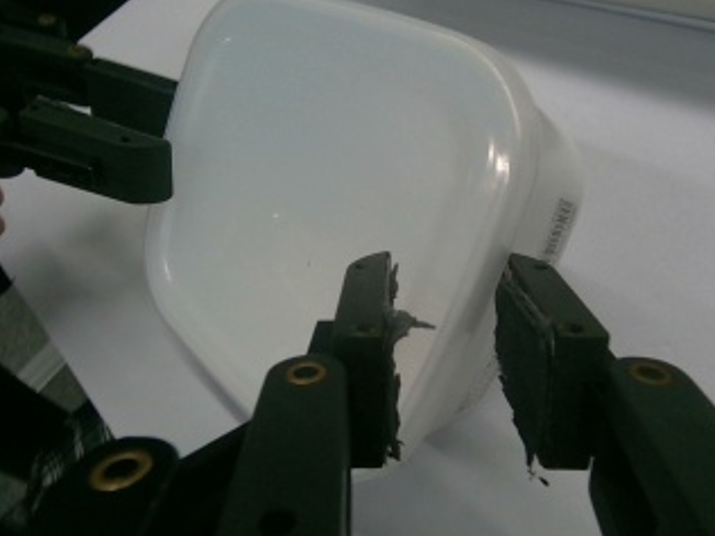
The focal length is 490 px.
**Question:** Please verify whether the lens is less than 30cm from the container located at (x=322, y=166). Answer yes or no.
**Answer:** yes

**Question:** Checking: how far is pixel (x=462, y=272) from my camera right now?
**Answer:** roughly 9.4cm

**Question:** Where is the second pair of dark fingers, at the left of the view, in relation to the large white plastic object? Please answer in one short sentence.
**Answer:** The dark fingers at the left are next to the white plastic object.

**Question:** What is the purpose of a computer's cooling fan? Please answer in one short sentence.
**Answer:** A cooling fan moves air to carry heat away from the computer's components.

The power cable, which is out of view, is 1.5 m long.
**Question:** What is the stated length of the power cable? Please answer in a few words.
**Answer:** 1.5 m

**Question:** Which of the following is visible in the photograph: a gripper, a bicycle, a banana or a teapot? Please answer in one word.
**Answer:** Gripper

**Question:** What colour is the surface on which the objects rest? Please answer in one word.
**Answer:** White

